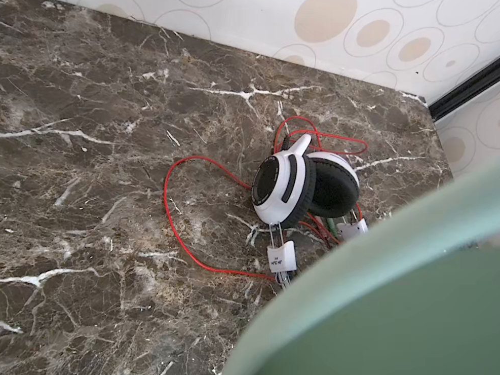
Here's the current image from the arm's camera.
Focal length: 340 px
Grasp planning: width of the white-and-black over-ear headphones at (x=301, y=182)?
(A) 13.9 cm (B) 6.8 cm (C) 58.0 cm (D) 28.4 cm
(A)
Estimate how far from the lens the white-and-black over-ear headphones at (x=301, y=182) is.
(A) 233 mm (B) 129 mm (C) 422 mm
(C)
